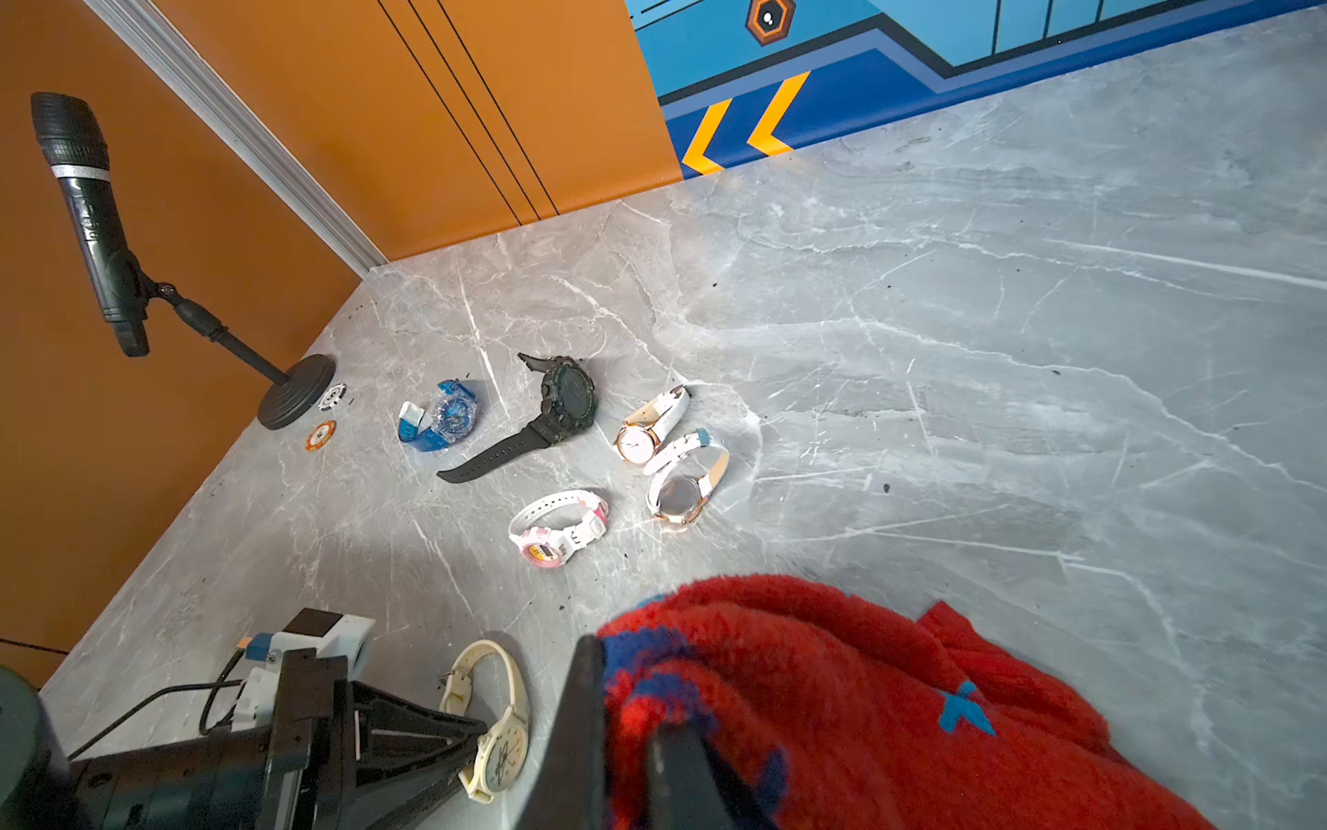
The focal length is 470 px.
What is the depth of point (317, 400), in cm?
61.7
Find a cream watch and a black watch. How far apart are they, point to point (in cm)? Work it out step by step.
Cream watch: pixel (643, 434), depth ~ 33.0 cm
Black watch: pixel (569, 404), depth ~ 35.9 cm
Gap across the image ~ 6.0 cm
Depth gap = 35.9 - 33.0 = 2.9 cm
Straight-line distance = sqrt(gap across the image**2 + depth gap**2) = sqrt(6.0**2 + 2.9**2) = 6.7 cm
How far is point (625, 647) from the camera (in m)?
0.080
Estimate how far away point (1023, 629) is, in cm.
20.6
